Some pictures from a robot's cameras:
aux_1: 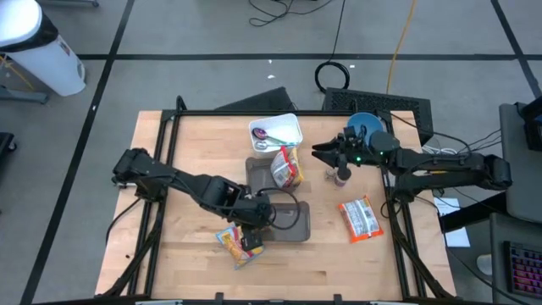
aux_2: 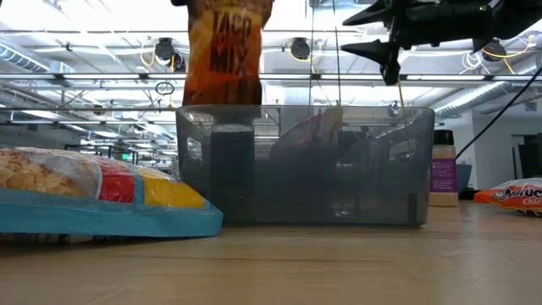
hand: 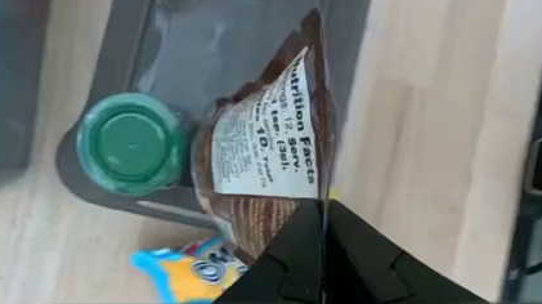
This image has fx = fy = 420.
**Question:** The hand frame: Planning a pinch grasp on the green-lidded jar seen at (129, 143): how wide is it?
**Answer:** 4.6 cm

